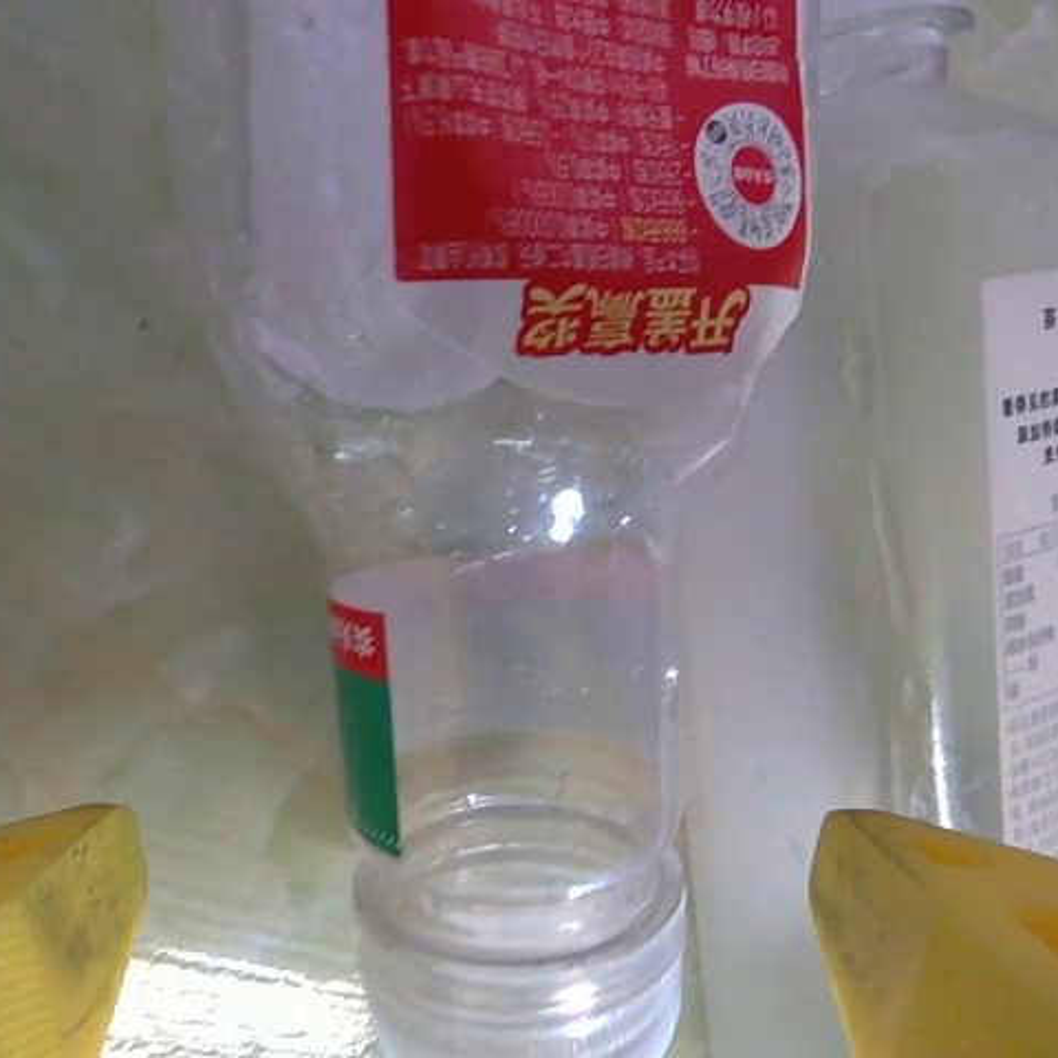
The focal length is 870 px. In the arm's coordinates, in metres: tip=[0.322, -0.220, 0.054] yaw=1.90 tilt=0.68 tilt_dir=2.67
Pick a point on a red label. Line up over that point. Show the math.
Red label: at (602, 153)
Spot straight below the gripper: (477, 798)
Offset right in the picture ~ -0.002 m
Offset up in the picture ~ 0.062 m
Picture right, in the arm's axes = (cos(yaw), sin(yaw)) = (cos(1.90), sin(1.90)) = (-0.323, 0.946)
Picture up, in the arm's axes = (-sin(yaw), cos(yaw)) = (-0.946, -0.323)
Move = offset right * picture right + offset up * picture up = -0.002 * (-0.323, 0.946) + 0.062 * (-0.946, -0.323) = (-0.058, -0.022) m
New position = tip + move = (0.322, -0.220) + (-0.058, -0.022) = (0.264, -0.242) m
Length of the move = sqrt((-0.058)**2 + (-0.022)**2) = 0.062 m
Lined up before the move (within 0.02 m)? 0.062 >= 0.02, so no
